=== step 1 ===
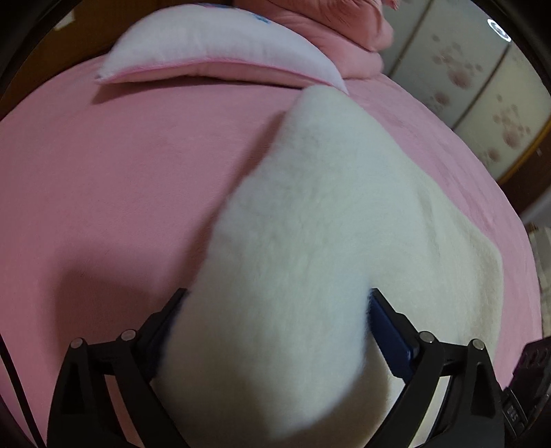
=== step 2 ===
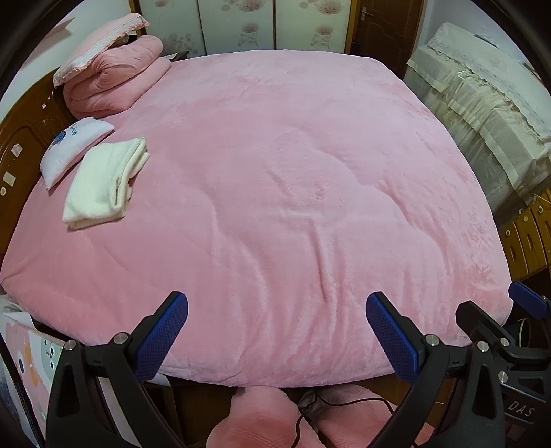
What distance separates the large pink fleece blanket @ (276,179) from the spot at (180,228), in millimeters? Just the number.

234

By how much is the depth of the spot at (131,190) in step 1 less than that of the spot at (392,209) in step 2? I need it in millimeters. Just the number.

318

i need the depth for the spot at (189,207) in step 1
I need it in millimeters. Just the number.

132

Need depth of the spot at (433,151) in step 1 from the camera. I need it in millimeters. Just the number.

383

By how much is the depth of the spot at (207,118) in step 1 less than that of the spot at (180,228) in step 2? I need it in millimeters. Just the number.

237

